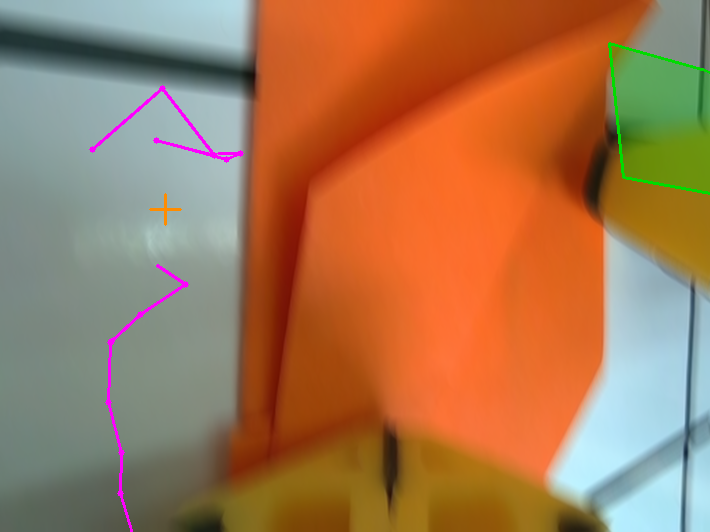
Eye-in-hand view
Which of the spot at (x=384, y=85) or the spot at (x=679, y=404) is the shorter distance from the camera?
spot at (x=384, y=85)
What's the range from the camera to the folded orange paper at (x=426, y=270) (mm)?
97
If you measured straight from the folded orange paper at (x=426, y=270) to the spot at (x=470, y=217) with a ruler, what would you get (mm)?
15
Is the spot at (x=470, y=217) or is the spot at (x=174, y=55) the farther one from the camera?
spot at (x=470, y=217)
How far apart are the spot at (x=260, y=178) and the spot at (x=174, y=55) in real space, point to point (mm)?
20
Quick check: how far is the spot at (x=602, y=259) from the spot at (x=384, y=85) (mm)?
79
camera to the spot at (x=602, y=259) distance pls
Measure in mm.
135
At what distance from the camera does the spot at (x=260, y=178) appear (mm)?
80
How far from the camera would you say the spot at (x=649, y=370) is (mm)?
160
